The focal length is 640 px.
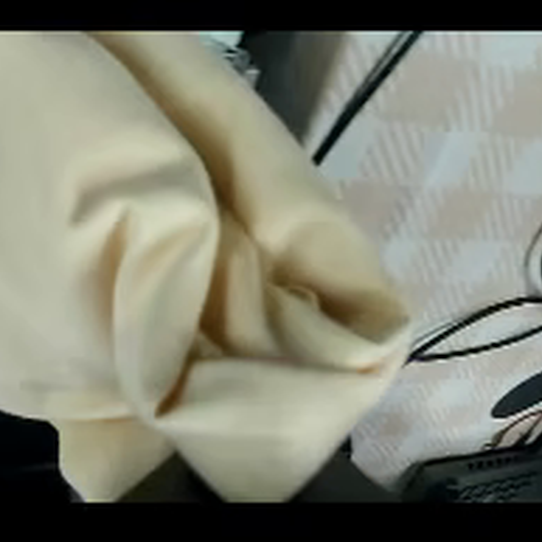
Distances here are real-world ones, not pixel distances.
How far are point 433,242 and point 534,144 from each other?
0.274 ft

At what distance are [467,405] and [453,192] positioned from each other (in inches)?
9.92

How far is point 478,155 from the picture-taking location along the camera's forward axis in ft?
1.292

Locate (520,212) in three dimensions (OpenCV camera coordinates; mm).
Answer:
(168, -39, 443)

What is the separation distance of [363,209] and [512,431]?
385 mm

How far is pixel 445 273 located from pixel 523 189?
0.073 m

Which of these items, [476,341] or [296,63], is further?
[476,341]

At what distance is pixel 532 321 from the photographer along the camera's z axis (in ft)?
1.754

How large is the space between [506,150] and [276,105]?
165mm

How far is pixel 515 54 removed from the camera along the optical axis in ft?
1.175

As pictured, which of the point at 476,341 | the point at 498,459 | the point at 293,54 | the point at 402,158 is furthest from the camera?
the point at 498,459

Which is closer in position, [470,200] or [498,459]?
[470,200]

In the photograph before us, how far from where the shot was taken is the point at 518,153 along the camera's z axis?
1.334 feet

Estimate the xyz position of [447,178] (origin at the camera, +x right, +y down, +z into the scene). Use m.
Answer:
(0.106, -0.055, 0.394)

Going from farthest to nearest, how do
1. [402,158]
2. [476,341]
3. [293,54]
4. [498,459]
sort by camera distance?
[498,459] > [476,341] > [402,158] > [293,54]

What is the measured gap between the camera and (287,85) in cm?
31.1

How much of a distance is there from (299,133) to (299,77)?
28 mm

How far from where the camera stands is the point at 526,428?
657mm

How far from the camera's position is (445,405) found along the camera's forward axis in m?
0.564

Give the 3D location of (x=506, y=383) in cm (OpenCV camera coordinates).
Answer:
(21.1, 10.1, 58.2)

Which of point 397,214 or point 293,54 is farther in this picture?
point 397,214

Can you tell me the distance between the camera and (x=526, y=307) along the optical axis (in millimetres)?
519

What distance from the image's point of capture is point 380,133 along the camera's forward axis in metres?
0.353
